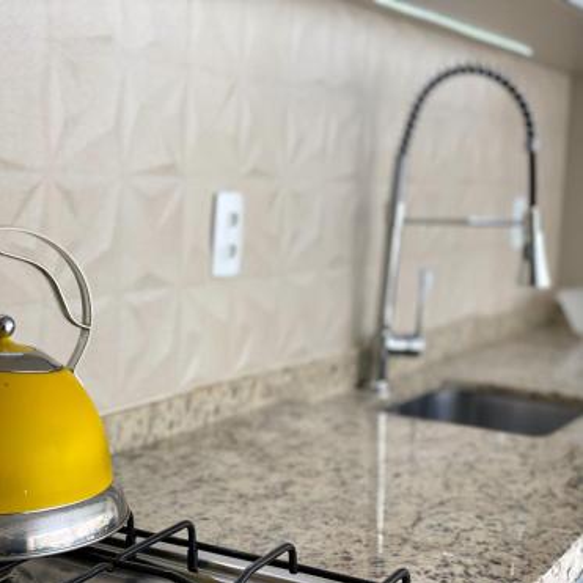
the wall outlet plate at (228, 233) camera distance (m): 2.02
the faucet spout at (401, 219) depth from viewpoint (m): 2.38
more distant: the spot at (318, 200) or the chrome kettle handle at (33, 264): spot at (318, 200)
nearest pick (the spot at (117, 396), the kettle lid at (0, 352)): kettle lid at (0, 352)
